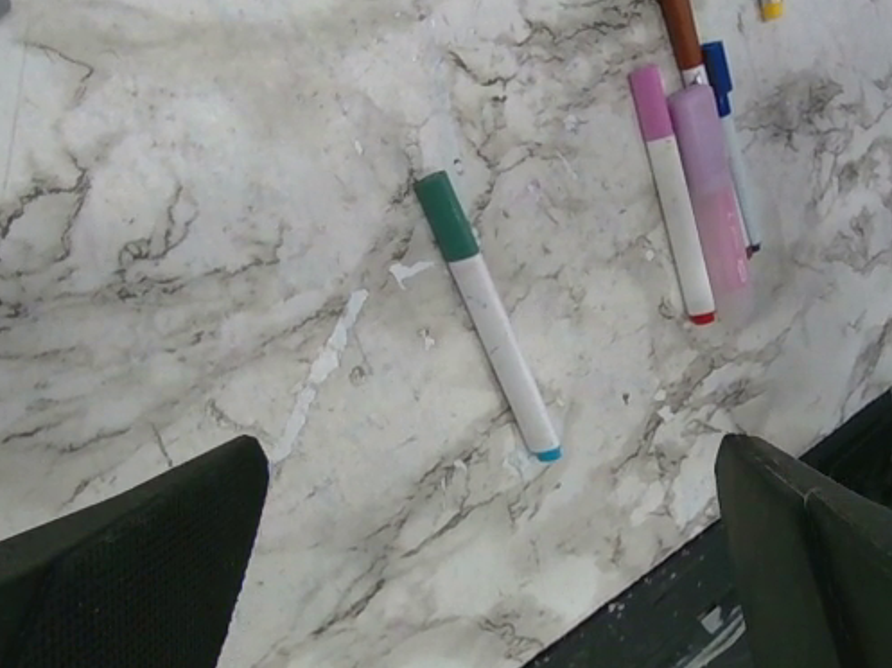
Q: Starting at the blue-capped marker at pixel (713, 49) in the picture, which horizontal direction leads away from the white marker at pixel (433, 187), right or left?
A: right
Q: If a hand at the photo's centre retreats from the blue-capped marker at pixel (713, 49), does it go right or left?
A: left
